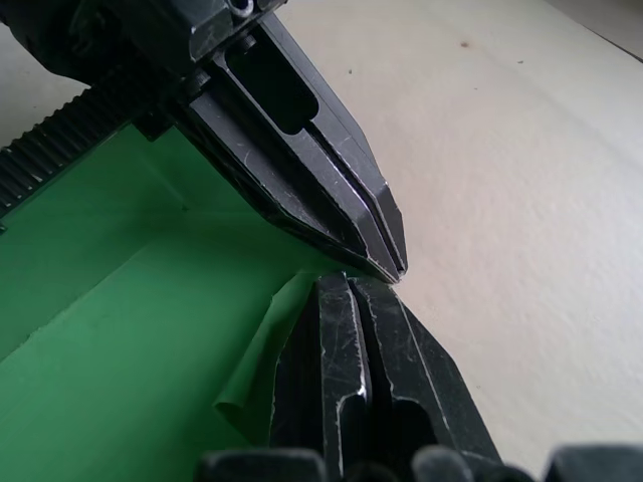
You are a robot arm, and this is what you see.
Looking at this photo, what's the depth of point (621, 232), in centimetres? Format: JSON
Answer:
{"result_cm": 12.6}
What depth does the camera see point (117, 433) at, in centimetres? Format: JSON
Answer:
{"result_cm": 9.0}
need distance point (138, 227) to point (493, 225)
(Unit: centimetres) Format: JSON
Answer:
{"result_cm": 11.1}
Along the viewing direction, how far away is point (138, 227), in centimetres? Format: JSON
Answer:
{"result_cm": 11.6}
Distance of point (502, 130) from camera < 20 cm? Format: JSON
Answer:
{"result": true}
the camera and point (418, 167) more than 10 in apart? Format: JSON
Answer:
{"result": false}
